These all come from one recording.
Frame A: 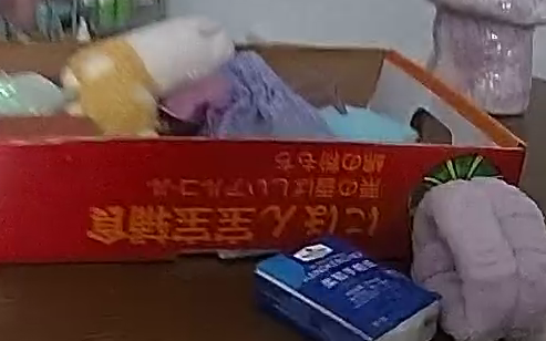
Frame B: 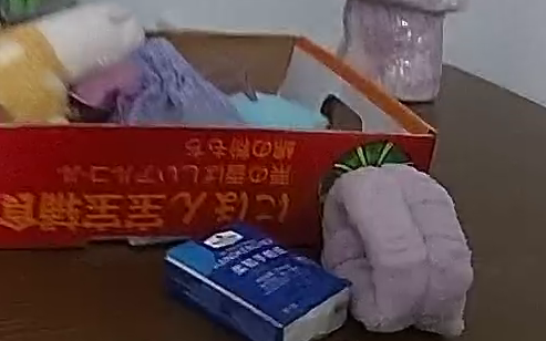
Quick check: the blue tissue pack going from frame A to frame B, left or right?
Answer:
left
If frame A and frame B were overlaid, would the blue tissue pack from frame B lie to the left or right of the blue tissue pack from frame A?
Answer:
left
